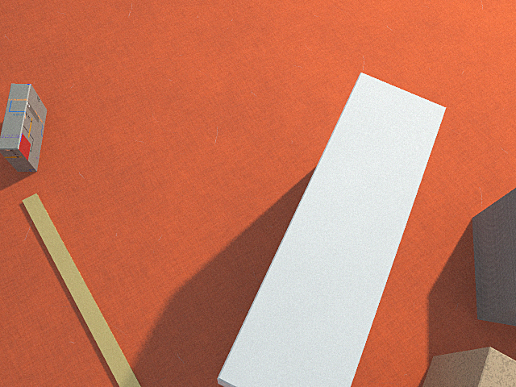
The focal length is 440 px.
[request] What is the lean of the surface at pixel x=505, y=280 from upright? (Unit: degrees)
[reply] 0
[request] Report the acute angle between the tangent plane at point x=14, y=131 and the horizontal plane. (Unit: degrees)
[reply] 0
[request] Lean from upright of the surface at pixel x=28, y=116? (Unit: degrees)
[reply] 1
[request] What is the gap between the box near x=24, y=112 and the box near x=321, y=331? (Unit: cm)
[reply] 23.8
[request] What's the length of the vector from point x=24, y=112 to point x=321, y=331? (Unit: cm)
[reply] 32.1
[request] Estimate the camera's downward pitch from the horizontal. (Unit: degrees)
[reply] 65
